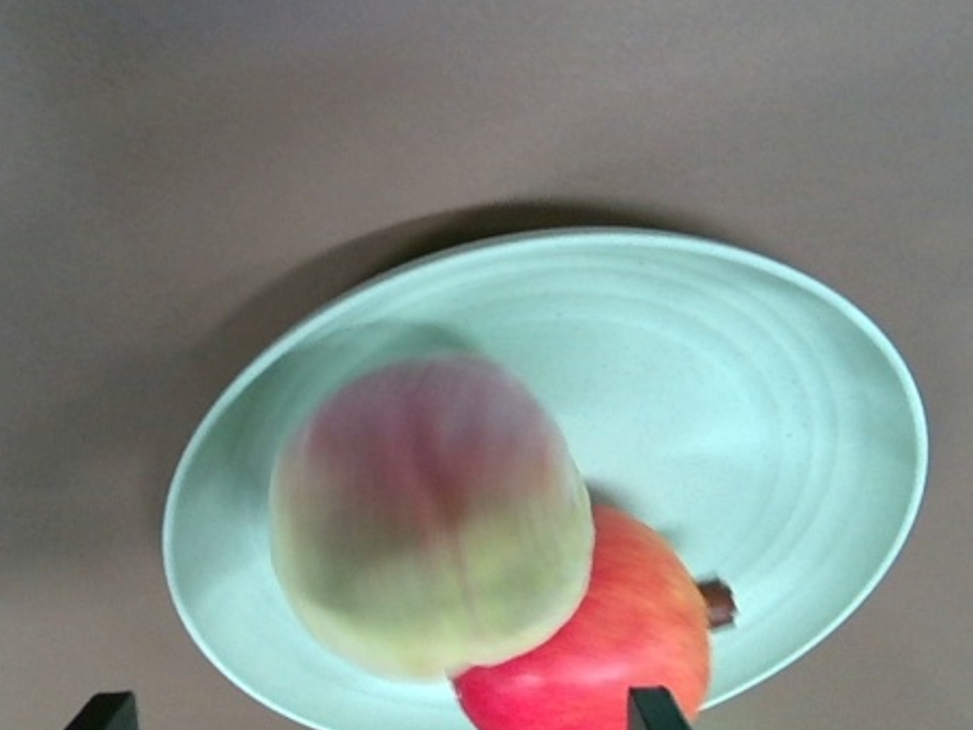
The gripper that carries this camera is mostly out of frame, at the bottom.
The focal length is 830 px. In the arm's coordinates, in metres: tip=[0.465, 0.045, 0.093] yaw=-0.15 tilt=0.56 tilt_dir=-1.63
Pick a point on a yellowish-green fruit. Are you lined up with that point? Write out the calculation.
Yellowish-green fruit: pixel (430, 520)
Spot straight below the gripper: (382, 589)
Error right in the picture ≈ 0.012 m
Error up in the picture ≈ 0.012 m
Picture right, in the arm's axes = (cos(yaw), sin(yaw)) = (cos(-0.15), sin(-0.15)) = (0.989, -0.149)
Picture up, in the arm's axes = (-sin(yaw), cos(yaw)) = (0.149, 0.989)
Move = error right × picture right + error up × picture up = 0.012 × (0.989, -0.149) + 0.012 × (0.149, 0.989) = (0.014, 0.010) m
Goal = tip + move = (0.465, 0.045) + (0.014, 0.010) = (0.479, 0.055) m
Distance to move = √(0.014² + 0.010²) = 0.017 m
Lined up (within 0.02 m)? 0.017 < 0.02, so yes
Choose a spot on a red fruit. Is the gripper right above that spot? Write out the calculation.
Red fruit: pixel (606, 649)
Spot straight below the gripper: (382, 589)
Error right in the picture ≈ 0.059 m
Error up in the picture ≈ -0.041 m
Picture right, in the arm's axes = (cos(yaw), sin(yaw)) = (cos(-0.15), sin(-0.15)) = (0.989, -0.149)
Picture up, in the arm's axes = (-sin(yaw), cos(yaw)) = (0.149, 0.989)
Move = error right × picture right + error up × picture up = 0.059 × (0.989, -0.149) + (-0.041) × (0.149, 0.989) = (0.052, -0.049) m
Goal = tip + move = (0.465, 0.045) + (0.052, -0.049) = (0.517, -0.004) m
Distance to move = √(0.052² + (-0.049)²) = 0.071 m
Lined up (within 0.02 m)? 0.071 ≥ 0.02, so no
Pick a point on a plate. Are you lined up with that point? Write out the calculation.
Plate: pixel (757, 402)
Spot straight below the gripper: (382, 589)
Error right in the picture ≈ 0.112 m
Error up in the picture ≈ -0.004 m
Picture right, in the arm's axes = (cos(yaw), sin(yaw)) = (cos(-0.15), sin(-0.15)) = (0.989, -0.149)
Picture up, in the arm's axes = (-sin(yaw), cos(yaw)) = (0.149, 0.989)
Move = error right × picture right + error up × picture up = 0.112 × (0.989, -0.149) + (-0.004) × (0.149, 0.989) = (0.110, -0.021) m
Goal = tip + move = (0.465, 0.045) + (0.110, -0.021) = (0.575, 0.024) m
Distance to move = √(0.110² + (-0.021)²) = 0.112 m
Lined up (within 0.02 m)? 0.112 ≥ 0.02, so no
